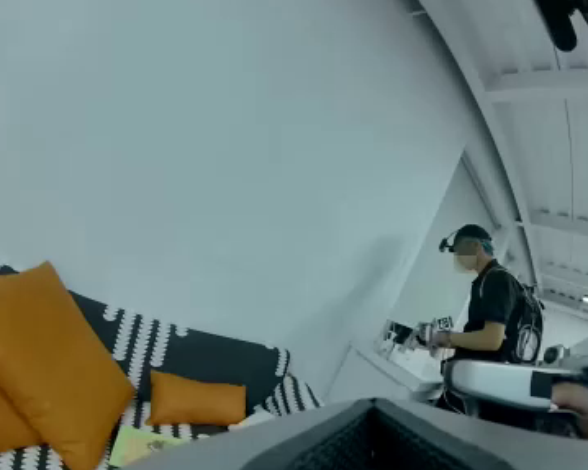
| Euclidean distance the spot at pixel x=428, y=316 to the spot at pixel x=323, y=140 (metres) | 1.8 |
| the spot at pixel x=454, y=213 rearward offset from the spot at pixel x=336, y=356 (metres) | 0.7 |
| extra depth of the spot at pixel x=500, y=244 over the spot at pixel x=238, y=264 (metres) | 1.3 |
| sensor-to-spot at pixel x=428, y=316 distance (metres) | 2.0 |
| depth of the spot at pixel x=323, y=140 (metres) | 1.1 |
